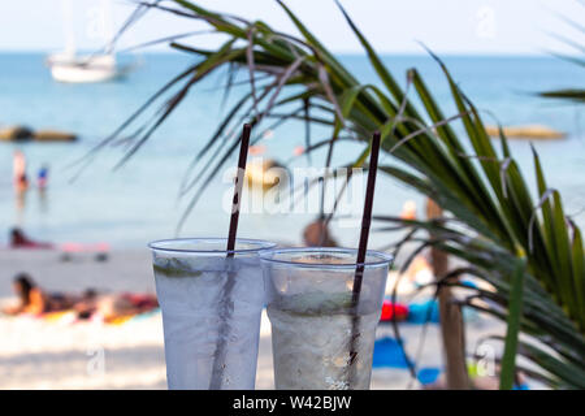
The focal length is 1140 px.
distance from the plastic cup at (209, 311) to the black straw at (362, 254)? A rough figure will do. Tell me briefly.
approx 5 in

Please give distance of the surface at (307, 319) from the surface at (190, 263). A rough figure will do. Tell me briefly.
Approximately 4 in.

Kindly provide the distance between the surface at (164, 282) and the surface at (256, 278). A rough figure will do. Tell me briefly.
Around 3 in, point to point.

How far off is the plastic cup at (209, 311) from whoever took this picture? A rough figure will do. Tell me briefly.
That's 33 in.

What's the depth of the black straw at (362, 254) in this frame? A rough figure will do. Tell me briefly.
Close to 32 in.

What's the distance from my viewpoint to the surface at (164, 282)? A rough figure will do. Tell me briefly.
Depth: 33 in.

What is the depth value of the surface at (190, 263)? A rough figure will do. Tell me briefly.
Estimated at 33 in.

